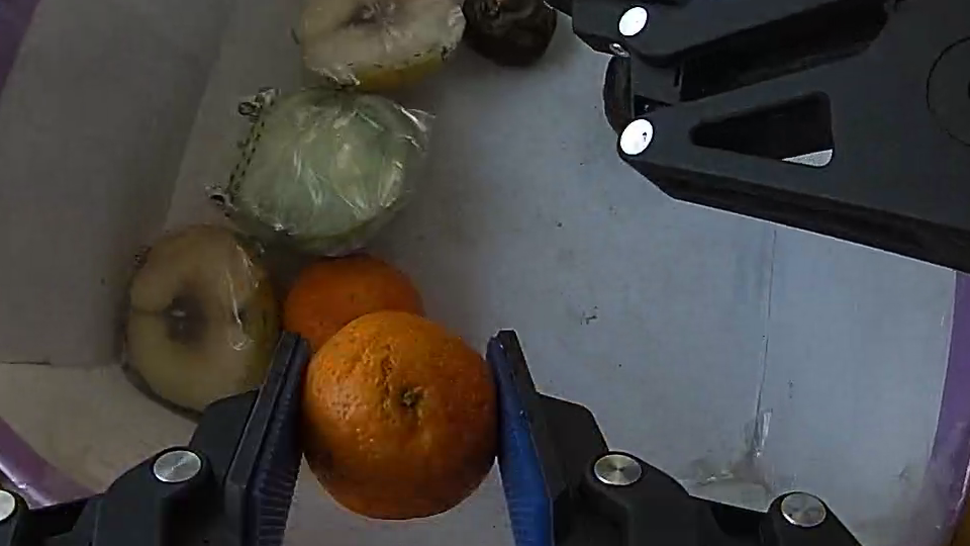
Relative to the orange at (400, 419), the dark round fruit at (507, 17) in camera depth is farther.
Toward the dark round fruit at (507, 17), the orange at (400, 419) must move in the image in this vertical direction: up.
